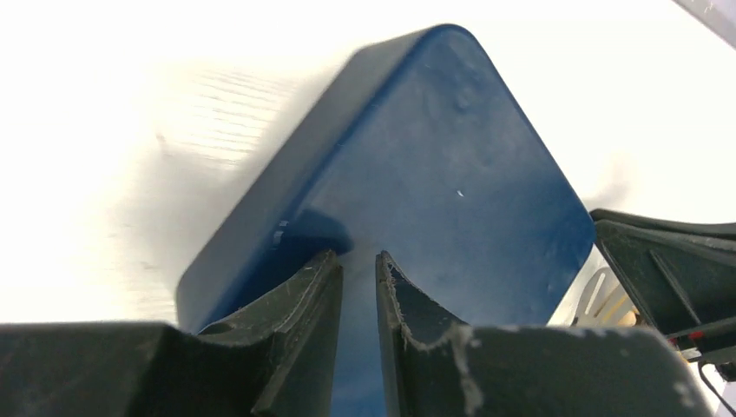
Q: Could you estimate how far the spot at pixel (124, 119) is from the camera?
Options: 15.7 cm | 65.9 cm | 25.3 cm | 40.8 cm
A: 15.7 cm
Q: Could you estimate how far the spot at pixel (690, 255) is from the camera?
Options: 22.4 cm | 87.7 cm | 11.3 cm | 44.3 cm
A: 22.4 cm
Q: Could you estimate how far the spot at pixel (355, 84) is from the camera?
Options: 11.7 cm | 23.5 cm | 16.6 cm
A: 16.6 cm
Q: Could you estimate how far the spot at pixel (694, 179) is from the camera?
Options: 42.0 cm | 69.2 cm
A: 42.0 cm
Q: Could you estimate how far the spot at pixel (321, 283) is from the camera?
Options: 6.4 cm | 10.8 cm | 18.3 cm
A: 10.8 cm
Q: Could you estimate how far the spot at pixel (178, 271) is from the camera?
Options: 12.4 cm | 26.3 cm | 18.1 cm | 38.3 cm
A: 18.1 cm
